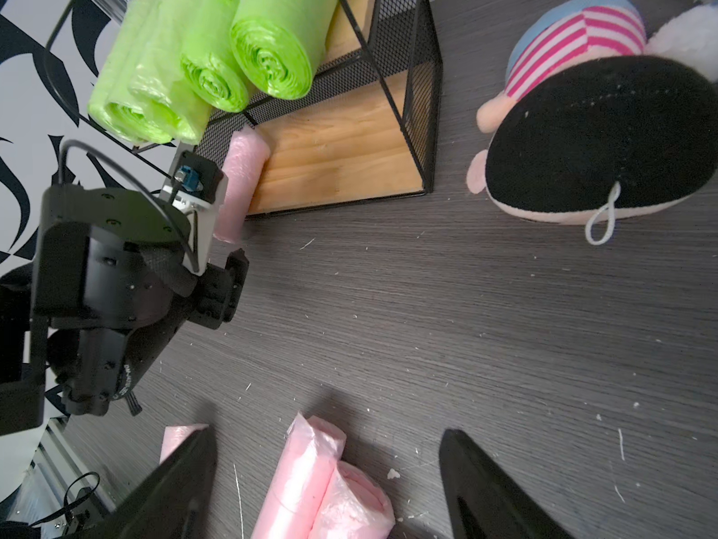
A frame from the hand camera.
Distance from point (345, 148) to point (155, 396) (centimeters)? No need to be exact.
42 centimetres.
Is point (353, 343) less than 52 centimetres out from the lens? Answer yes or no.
Yes.
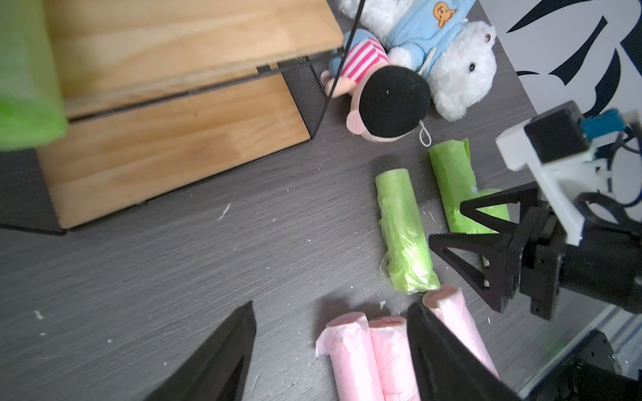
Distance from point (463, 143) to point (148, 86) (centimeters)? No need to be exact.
39 centimetres.
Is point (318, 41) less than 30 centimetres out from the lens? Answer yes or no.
Yes.
